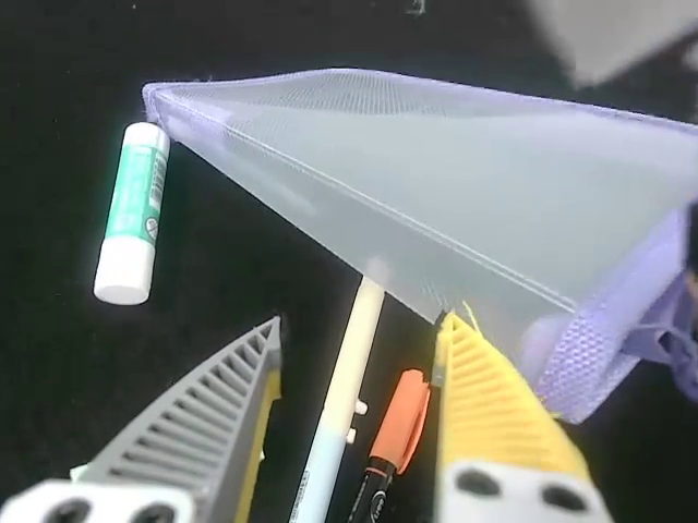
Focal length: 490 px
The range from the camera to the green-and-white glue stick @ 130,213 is 212 mm.
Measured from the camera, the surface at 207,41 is 309 mm away.
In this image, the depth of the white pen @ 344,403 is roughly 206 mm.
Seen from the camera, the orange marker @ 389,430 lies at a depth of 201 mm.
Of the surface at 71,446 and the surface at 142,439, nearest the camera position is the surface at 142,439.
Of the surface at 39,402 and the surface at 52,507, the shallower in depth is the surface at 52,507.
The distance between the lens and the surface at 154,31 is 305 mm.
